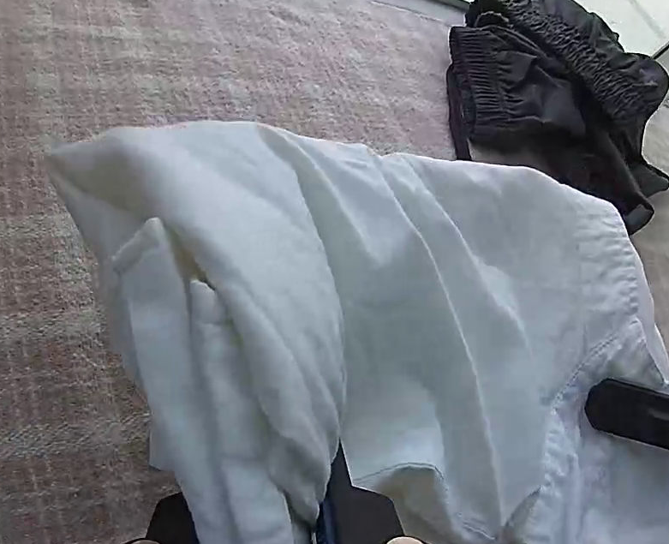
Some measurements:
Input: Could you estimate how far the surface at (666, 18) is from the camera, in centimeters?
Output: 60.5 centimeters.
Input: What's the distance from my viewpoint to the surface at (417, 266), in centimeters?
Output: 13.6 centimeters.
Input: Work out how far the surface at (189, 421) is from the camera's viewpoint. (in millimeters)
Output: 92 millimeters.
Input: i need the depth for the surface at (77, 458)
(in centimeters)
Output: 14.2 centimeters.
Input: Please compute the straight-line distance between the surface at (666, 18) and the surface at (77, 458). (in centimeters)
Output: 86.9 centimeters.
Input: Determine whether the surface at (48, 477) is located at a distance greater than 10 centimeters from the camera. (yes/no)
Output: Yes.
